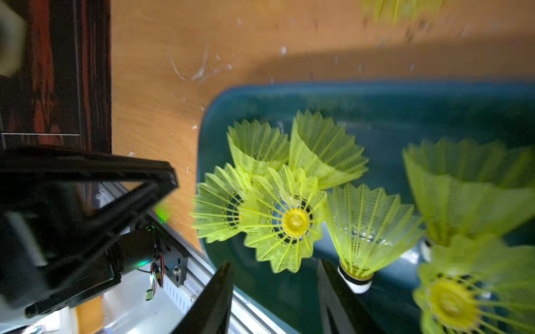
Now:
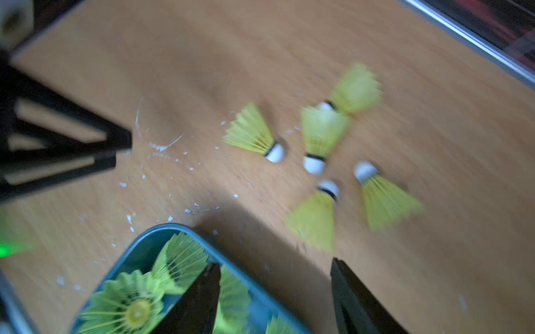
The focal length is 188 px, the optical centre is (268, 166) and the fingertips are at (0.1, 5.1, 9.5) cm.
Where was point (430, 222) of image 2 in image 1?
out of view
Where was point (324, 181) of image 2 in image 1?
out of view
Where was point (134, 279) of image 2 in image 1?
[223, 179]
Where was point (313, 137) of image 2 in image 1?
out of view
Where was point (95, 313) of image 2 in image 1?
[204, 215]
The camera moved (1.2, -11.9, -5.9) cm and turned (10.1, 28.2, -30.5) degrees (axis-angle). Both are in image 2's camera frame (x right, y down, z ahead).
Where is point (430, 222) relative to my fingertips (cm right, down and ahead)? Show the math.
Match in image 1: out of view, so can't triangulate
Estimated depth ≈ 24.7 cm
Right of the camera ≈ 21.5 cm
Down from the camera ≈ 7.0 cm
Offset = (right, down, depth) - fingertips = (21.5, 7.0, 24.7) - (0.1, 5.1, 9.5) = (21.4, 1.9, 15.2) cm
Between the fingers? no
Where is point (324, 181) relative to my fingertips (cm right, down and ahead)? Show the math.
Match in image 1: out of view, so can't triangulate
Estimated depth ≈ 25.9 cm
Right of the camera ≈ 7.8 cm
Down from the camera ≈ 1.9 cm
Offset = (right, down, depth) - fingertips = (7.8, 1.9, 25.9) - (0.1, 5.1, 9.5) = (7.7, -3.2, 16.4) cm
Between the fingers? no
